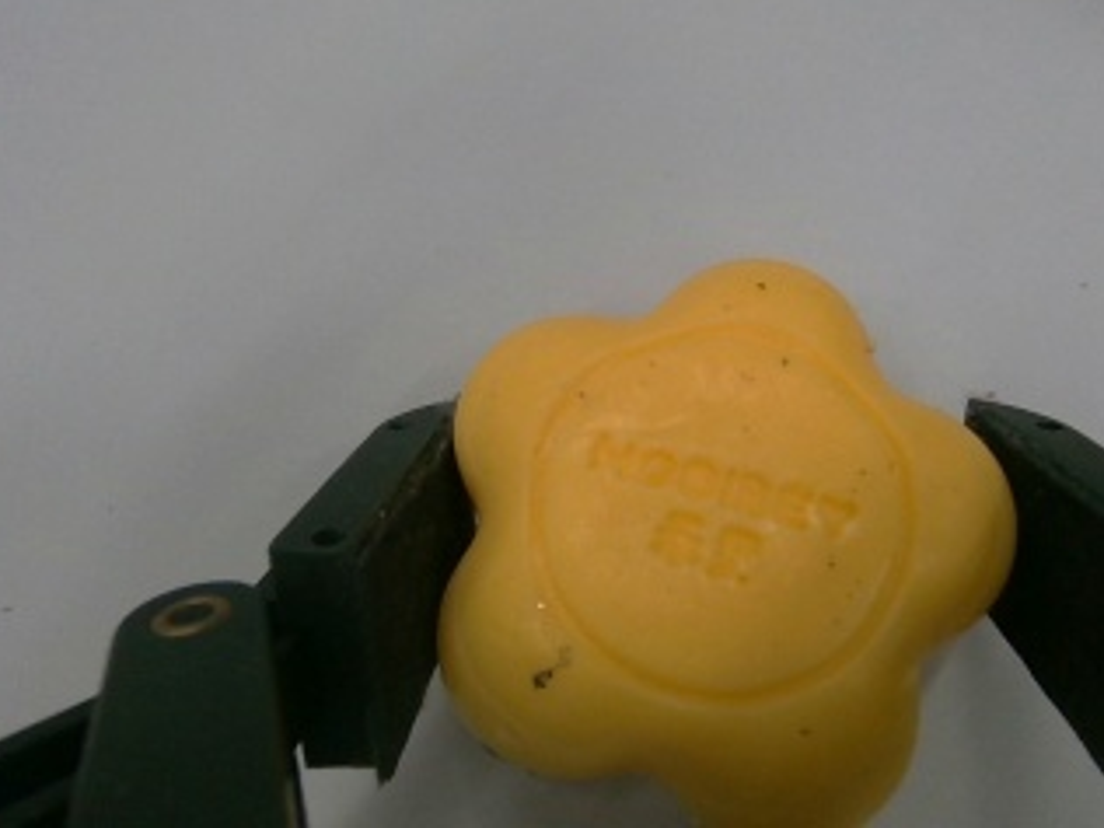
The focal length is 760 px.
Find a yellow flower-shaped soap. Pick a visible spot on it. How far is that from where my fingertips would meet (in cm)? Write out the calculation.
Where the fingertips would meet: at (700, 459), depth: about 11.4 cm
Yellow flower-shaped soap: at (745, 529), depth: about 6.8 cm
Forward = object depth - fingertip depth = 6.8 - 11.4 = -4.6 cm
Right of the fingertips: about 0.0 cm
Down from the fingertips: about 0.3 cm
Total distance = sqrt(forward^2 + right^2 + down^2) = sqrt((-4.6)^2 + 0.0^2 + 0.3^2) = 4.6 cm
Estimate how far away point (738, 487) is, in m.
0.07
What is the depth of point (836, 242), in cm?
12.9
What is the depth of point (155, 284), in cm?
12.8
